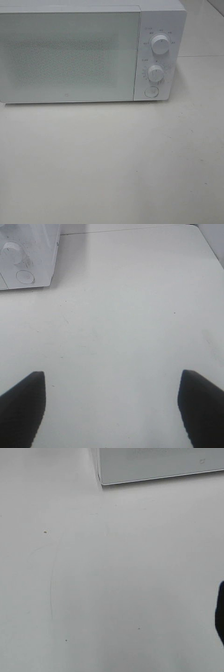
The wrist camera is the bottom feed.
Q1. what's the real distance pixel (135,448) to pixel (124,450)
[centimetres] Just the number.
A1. 1.7

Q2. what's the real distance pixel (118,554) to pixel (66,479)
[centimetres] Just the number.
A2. 20.1

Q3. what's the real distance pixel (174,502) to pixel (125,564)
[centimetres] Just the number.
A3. 15.0

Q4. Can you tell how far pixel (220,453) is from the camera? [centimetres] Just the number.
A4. 49.4

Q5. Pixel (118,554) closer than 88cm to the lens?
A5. yes

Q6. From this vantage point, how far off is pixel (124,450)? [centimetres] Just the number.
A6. 45.8

